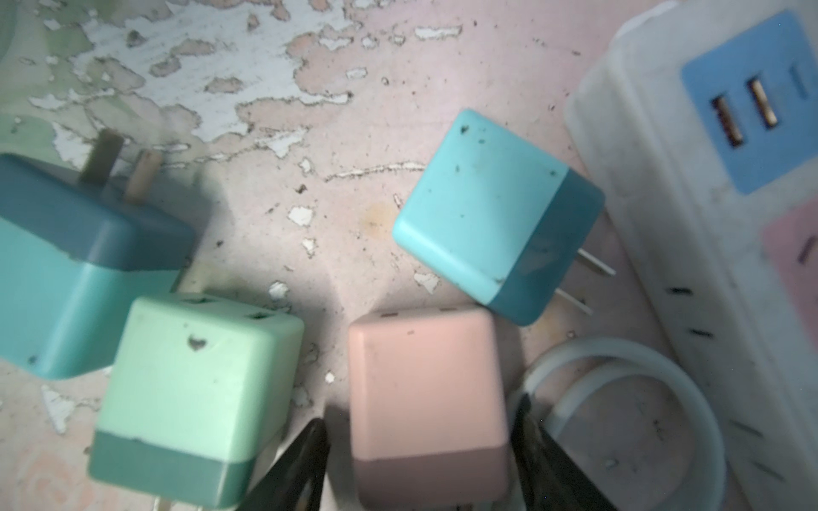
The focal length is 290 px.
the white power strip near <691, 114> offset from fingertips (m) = right by 0.068 / up by 0.087 / forward by 0.017
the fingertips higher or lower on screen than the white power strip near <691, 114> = lower
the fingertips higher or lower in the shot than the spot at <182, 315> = lower
